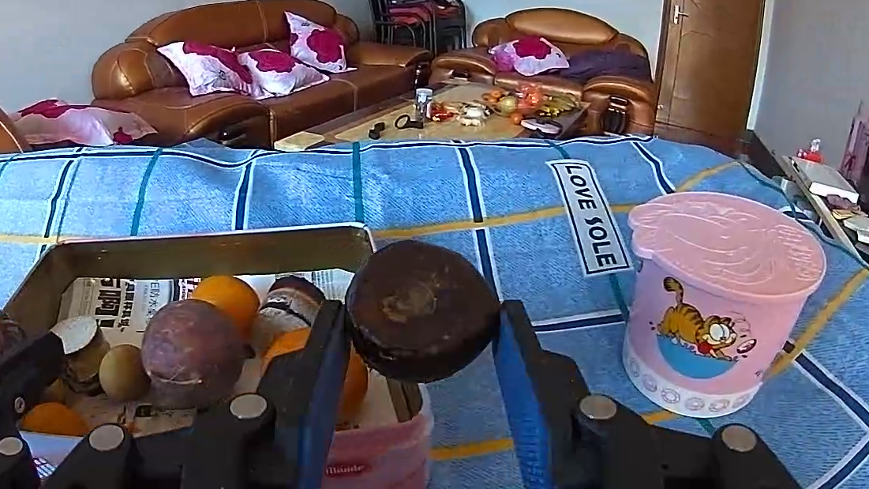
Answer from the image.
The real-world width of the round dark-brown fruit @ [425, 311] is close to 4 cm.
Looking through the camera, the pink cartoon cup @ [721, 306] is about 17 cm away.
